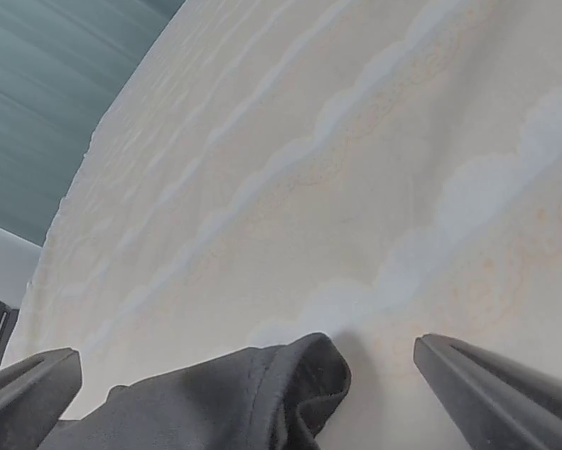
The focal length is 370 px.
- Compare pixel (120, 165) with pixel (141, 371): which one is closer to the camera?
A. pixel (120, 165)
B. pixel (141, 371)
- B
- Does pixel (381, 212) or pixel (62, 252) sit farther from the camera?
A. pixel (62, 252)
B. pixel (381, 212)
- A
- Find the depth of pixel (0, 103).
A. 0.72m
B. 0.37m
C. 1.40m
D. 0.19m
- C
